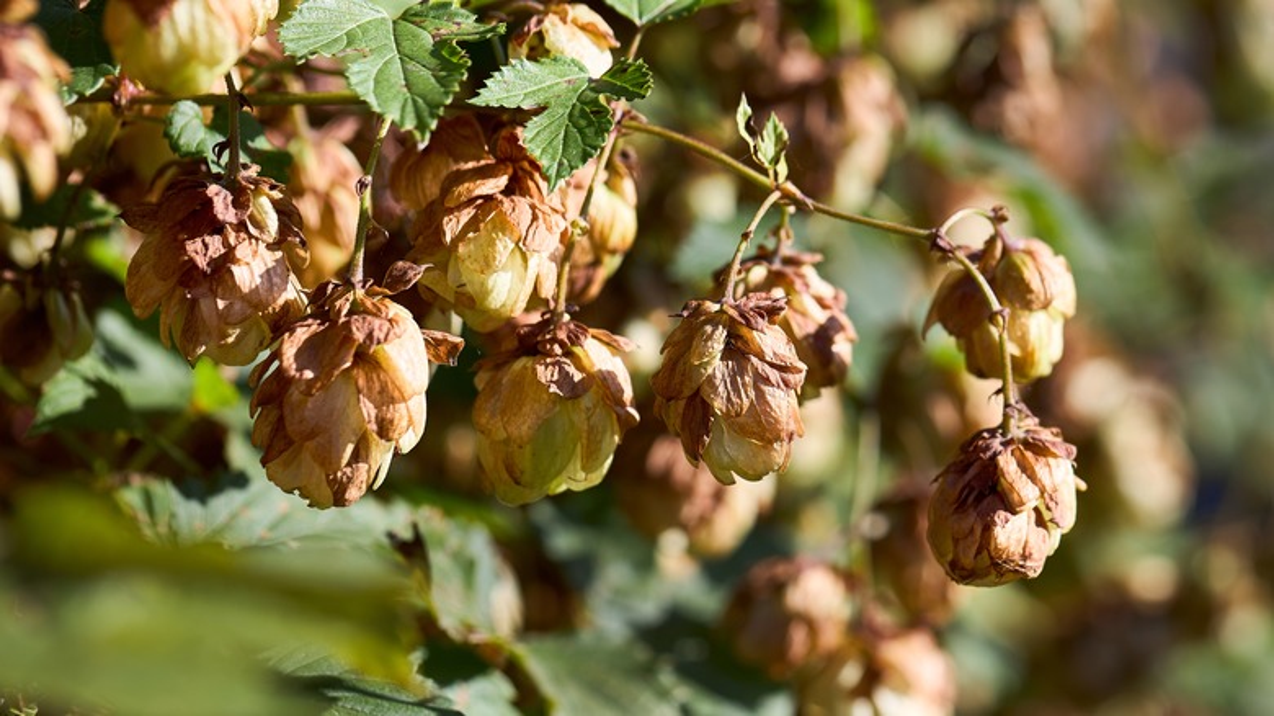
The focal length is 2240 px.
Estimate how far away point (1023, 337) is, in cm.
36.8
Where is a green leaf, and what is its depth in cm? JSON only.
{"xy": [253, 517], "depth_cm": 40.7}
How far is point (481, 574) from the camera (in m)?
0.46
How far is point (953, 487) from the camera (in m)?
0.36
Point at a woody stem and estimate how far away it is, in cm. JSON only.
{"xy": [765, 180], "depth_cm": 35.3}
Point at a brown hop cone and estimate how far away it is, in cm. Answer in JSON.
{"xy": [345, 393], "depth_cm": 31.8}
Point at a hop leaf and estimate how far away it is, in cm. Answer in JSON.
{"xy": [564, 107], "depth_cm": 33.6}
